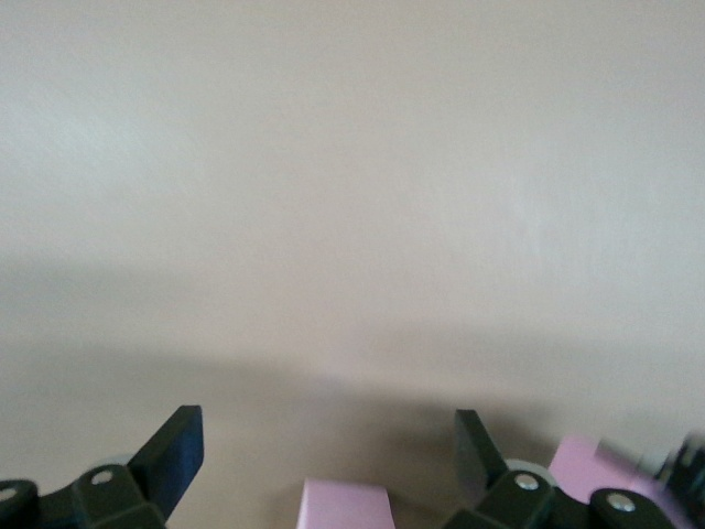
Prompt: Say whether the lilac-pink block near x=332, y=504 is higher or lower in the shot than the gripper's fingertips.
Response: Lower.

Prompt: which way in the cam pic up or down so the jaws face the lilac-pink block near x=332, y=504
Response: Down.

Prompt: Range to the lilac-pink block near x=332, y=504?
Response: 28.7 centimetres.

